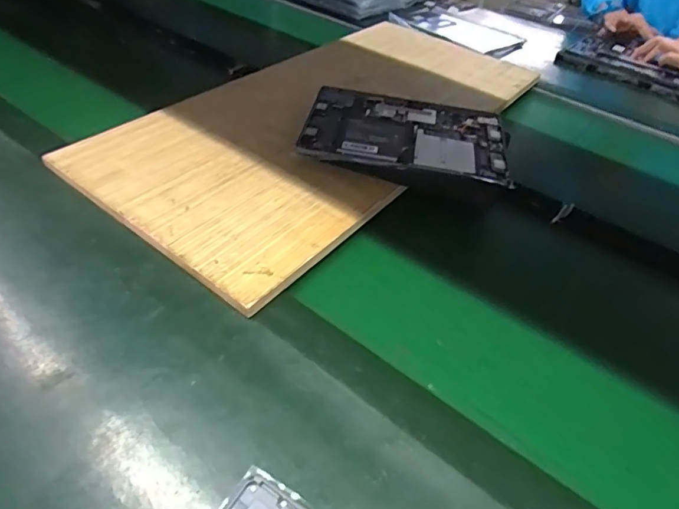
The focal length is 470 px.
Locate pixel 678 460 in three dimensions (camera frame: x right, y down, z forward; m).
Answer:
(0.261, 0.158, 0.365)

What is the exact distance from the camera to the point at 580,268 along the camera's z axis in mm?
580

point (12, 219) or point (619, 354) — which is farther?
point (619, 354)

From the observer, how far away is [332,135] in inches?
22.89

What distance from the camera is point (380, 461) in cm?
35.2

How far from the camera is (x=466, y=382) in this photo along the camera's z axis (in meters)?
0.414

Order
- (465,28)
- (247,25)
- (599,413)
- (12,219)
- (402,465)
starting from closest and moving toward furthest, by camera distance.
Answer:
(402,465), (599,413), (12,219), (465,28), (247,25)

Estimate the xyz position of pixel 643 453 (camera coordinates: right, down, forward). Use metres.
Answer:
(0.237, 0.155, 0.369)

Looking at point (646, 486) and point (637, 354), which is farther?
point (637, 354)

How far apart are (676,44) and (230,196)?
90.8 cm

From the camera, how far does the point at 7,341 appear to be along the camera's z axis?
412 millimetres

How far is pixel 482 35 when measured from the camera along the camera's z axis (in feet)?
3.329

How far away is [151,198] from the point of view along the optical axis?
522 mm

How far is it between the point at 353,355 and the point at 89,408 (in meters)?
0.213

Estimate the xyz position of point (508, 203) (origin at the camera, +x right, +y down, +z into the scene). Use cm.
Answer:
(21.0, -6.4, 58.2)

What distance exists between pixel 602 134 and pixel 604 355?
436 millimetres

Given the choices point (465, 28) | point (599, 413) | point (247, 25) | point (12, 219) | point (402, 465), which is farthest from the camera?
point (247, 25)

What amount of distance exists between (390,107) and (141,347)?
1.441 feet

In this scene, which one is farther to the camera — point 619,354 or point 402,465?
point 619,354

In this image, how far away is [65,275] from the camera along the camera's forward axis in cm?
46.4

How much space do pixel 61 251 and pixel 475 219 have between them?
471 millimetres

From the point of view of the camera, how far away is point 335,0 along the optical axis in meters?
1.054

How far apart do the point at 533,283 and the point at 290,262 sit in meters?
0.328
